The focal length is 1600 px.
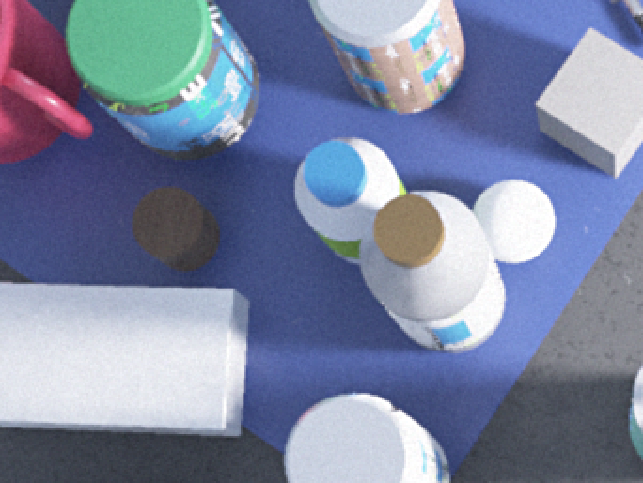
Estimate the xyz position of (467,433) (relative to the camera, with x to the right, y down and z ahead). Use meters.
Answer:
(0.077, 0.101, 0.839)

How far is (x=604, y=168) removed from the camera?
84.7 cm

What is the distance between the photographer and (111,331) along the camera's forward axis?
2.770ft

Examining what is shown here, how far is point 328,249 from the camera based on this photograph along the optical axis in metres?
0.872

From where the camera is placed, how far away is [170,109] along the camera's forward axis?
803mm

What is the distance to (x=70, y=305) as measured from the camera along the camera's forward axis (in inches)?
33.51

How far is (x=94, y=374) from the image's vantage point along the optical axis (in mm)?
841

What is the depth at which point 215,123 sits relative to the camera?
848mm

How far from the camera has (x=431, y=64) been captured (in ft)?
2.679

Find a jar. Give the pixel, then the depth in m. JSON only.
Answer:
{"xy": [365, 467], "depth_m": 0.694}

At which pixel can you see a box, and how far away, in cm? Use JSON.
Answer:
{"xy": [113, 358], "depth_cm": 84.1}

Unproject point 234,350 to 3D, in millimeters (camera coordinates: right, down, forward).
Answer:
(-46, 57, 842)
